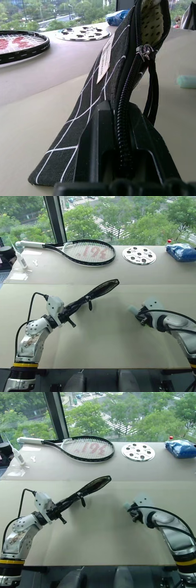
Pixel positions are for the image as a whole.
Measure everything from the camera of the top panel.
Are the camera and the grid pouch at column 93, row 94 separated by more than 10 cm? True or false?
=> True
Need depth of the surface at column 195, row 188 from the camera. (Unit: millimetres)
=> That's 48 mm.
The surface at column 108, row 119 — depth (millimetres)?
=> Maybe 70 mm.
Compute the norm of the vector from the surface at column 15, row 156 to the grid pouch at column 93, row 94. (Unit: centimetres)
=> The distance is about 9.4 cm.
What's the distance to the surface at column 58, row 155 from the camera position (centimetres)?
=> Around 13.5 cm.
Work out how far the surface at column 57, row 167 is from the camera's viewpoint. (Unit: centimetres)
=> Depth: 12.7 cm.
